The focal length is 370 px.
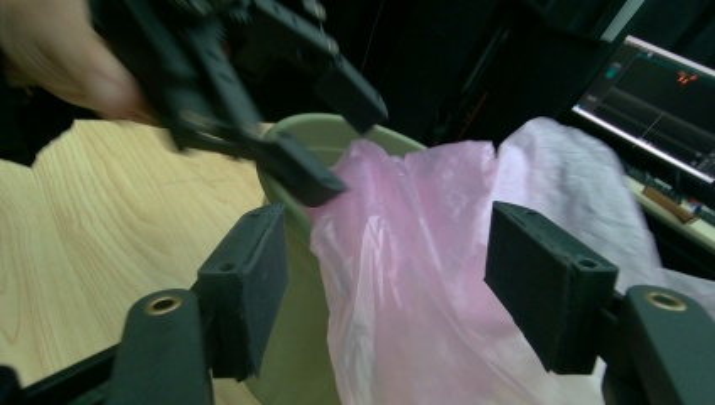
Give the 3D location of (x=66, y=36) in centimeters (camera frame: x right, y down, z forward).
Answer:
(-11.6, -6.6, 14.5)

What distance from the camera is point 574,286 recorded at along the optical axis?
70 millimetres

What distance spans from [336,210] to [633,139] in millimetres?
1854

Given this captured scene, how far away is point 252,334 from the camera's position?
0.071 metres

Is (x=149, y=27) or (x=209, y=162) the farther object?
(x=209, y=162)

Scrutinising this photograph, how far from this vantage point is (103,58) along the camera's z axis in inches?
5.69

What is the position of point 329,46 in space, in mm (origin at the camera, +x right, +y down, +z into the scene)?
(-14, -81, 191)

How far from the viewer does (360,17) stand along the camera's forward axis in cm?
148.2

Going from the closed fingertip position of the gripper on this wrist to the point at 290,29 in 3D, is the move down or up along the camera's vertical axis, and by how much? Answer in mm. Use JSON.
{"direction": "up", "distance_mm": 91}

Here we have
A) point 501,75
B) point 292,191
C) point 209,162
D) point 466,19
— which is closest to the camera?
point 292,191

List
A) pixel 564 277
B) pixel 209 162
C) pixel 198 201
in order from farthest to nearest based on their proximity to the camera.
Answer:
pixel 209 162, pixel 198 201, pixel 564 277

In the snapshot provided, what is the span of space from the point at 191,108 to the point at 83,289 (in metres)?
0.277

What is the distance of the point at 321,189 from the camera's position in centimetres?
16.0

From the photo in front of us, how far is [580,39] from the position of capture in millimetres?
1638

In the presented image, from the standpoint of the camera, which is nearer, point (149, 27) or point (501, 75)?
point (149, 27)

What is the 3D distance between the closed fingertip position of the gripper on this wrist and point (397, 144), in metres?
0.258

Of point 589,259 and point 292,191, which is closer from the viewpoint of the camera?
point 589,259

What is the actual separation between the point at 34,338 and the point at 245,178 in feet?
1.036

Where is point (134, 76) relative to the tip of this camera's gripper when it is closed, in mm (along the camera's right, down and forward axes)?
(-98, -57, 33)

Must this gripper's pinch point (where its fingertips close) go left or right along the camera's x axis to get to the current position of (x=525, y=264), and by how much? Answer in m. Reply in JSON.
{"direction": "right", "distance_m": 0.030}

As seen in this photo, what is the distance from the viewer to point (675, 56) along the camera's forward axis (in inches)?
57.49

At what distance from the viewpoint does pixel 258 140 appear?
0.477ft

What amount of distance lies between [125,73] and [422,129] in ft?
5.409

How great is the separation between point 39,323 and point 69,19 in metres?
0.256

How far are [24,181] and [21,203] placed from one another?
0.118 ft

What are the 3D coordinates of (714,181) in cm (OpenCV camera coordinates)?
(141.5, -8.3, 144.5)

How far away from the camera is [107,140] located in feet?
1.597
